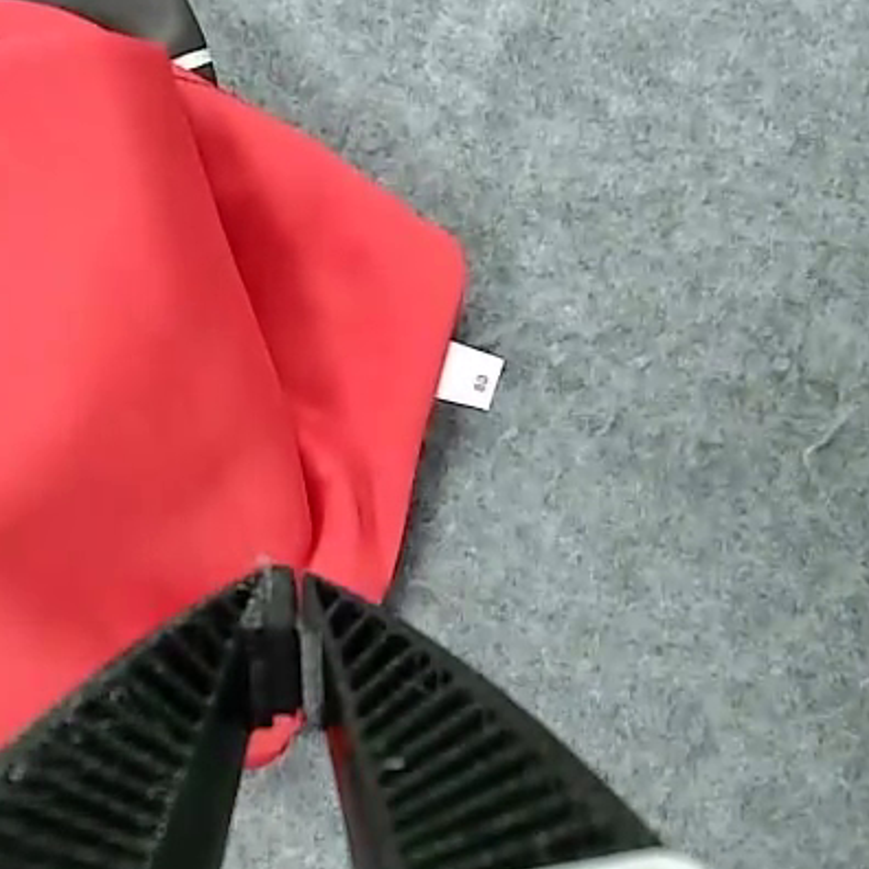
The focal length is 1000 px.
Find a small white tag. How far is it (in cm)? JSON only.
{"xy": [470, 378], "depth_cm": 26.0}
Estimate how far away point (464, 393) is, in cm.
26.1
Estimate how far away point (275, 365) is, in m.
0.252
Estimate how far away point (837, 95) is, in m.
0.284
